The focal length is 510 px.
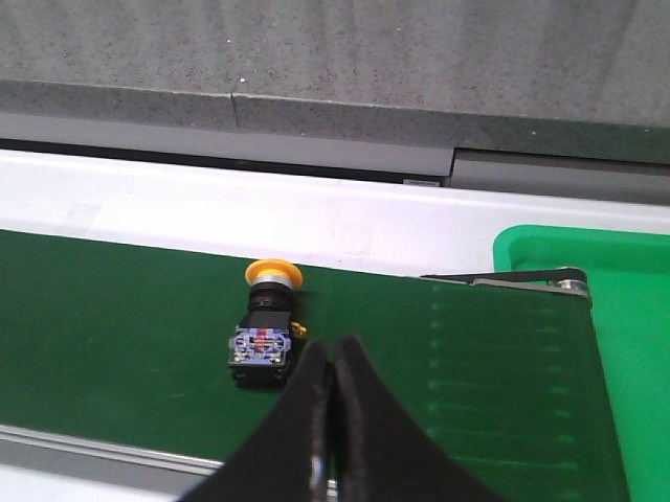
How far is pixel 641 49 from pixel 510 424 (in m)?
0.467

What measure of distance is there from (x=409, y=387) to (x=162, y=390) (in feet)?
0.482

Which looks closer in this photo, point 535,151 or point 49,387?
point 49,387

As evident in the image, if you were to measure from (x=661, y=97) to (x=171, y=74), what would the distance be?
1.556ft

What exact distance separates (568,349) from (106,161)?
0.498 metres

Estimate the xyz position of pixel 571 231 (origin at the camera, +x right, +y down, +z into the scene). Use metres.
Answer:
(0.207, -0.006, 0.450)

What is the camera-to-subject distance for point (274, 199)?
0.532 metres

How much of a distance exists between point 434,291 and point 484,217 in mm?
181

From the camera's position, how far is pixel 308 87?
0.507m

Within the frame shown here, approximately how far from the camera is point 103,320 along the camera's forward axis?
13.56 inches

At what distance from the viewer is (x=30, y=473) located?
34.0cm

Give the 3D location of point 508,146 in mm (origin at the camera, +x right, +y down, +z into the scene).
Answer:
(168, -88, 492)

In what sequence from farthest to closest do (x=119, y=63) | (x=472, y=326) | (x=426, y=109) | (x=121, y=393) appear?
1. (x=119, y=63)
2. (x=426, y=109)
3. (x=472, y=326)
4. (x=121, y=393)

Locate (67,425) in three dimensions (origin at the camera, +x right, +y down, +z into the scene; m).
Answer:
(-0.149, 0.105, 0.294)

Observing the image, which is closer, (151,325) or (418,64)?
(151,325)

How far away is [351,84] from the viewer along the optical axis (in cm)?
51.2

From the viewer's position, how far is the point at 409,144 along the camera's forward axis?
512 mm

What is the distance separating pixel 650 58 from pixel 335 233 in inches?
14.99

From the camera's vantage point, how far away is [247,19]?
2.025 feet

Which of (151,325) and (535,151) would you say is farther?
(535,151)

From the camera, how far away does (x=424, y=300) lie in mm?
352

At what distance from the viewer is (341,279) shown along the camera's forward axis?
1.199ft

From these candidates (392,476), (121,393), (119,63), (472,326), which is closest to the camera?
(392,476)
